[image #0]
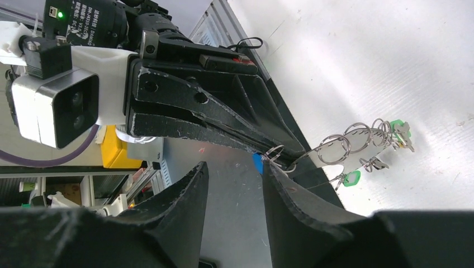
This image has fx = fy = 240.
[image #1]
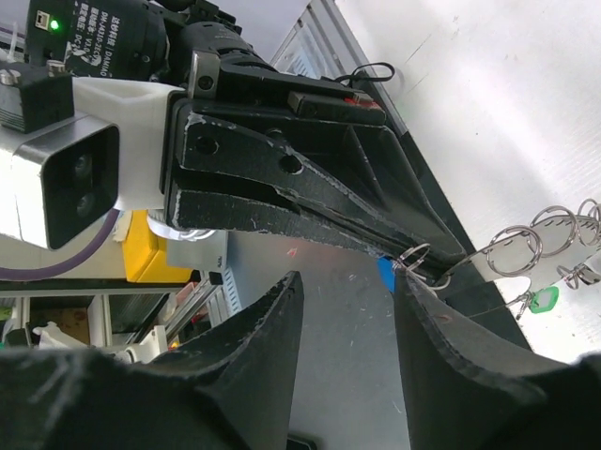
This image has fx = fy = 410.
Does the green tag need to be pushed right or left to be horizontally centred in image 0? left
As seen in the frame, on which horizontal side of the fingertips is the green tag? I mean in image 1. right
